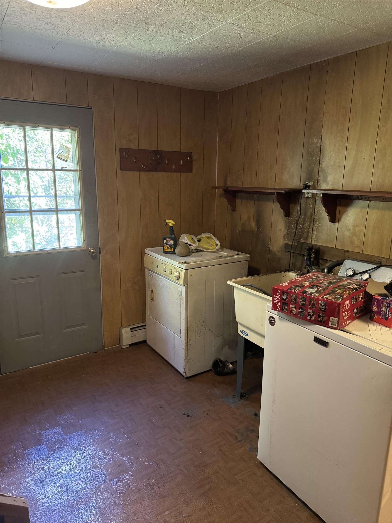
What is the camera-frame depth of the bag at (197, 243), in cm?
316.3
